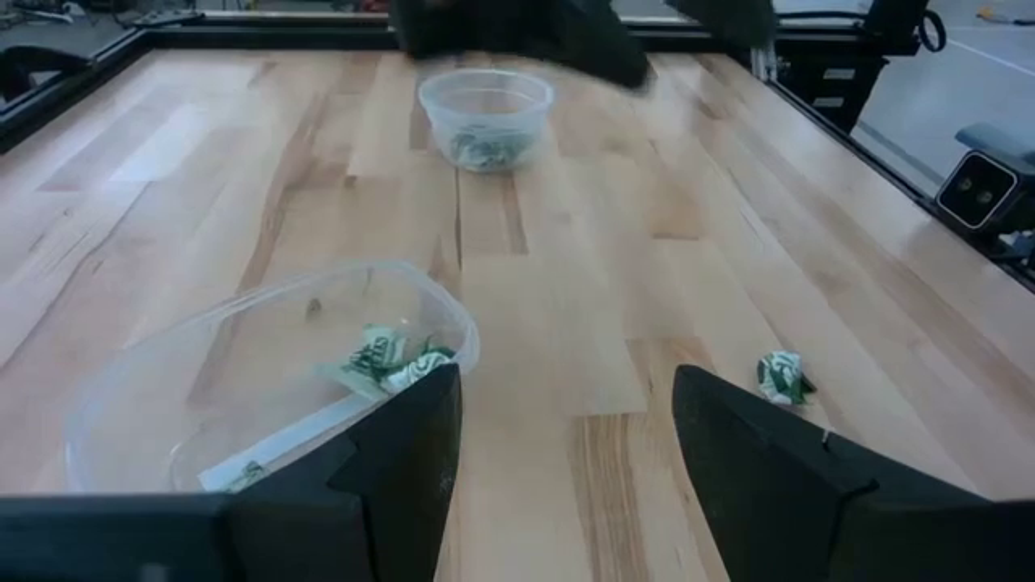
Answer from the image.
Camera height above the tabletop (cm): 20.2
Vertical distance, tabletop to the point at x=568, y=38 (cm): 14.8
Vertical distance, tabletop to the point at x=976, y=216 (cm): 2.1
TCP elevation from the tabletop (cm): 11.6
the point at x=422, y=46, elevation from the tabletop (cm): 13.5
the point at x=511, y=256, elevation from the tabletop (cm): 0.0
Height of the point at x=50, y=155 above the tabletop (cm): 0.0
